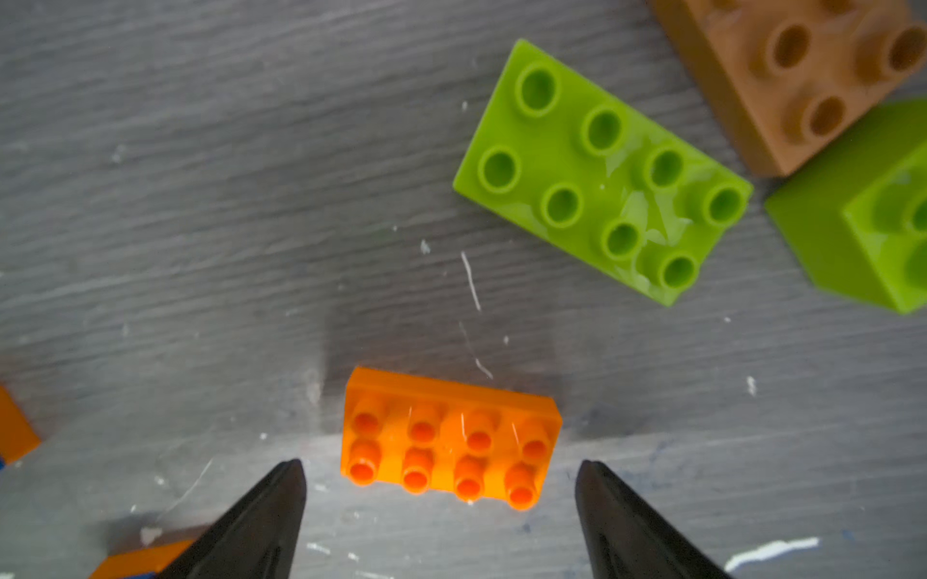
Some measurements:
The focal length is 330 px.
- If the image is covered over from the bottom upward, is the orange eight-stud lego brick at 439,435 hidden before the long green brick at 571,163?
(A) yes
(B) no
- A
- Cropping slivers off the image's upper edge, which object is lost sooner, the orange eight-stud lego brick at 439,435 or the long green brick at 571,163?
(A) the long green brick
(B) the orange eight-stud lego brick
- A
